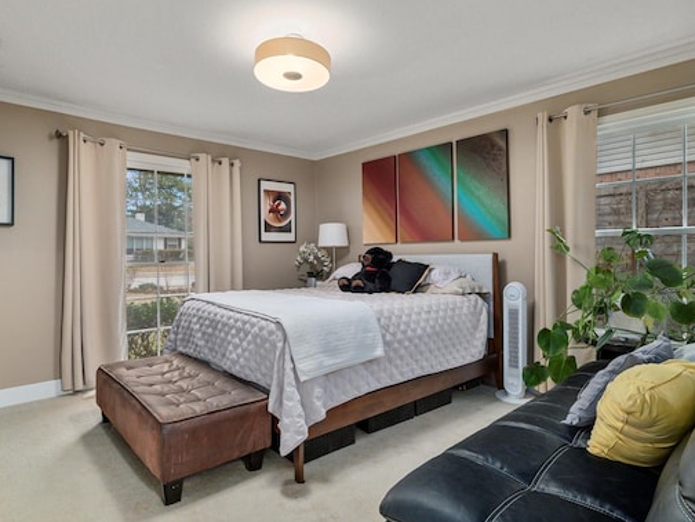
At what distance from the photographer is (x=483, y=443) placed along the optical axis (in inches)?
57.7

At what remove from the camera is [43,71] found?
2724 millimetres

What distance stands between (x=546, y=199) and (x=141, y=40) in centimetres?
308

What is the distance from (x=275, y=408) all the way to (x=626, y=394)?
151 cm

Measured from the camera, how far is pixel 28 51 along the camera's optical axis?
2454 mm

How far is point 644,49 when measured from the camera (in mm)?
2837

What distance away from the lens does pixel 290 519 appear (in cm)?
186

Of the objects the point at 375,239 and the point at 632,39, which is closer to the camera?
the point at 632,39

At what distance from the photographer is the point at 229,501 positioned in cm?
197

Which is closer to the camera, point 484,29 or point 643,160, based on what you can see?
point 484,29

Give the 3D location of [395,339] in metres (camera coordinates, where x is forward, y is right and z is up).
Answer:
(2.76, 0.30, -0.51)

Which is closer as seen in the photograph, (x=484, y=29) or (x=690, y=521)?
(x=690, y=521)

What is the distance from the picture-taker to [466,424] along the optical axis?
294cm

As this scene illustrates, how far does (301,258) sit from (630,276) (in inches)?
128

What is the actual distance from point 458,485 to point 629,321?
266cm

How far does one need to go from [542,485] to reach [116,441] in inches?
98.0

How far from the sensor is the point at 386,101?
361 centimetres

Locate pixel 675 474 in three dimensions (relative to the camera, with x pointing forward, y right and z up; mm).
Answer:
(909, 669, -438)

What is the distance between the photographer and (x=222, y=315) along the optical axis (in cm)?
267

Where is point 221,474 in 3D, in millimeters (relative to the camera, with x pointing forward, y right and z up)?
(2210, -692, -1157)

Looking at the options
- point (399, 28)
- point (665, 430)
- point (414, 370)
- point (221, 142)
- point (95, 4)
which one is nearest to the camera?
point (665, 430)

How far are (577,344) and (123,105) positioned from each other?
13.6 ft

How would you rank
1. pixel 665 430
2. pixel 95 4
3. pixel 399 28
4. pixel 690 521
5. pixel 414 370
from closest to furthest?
pixel 690 521, pixel 665 430, pixel 95 4, pixel 399 28, pixel 414 370
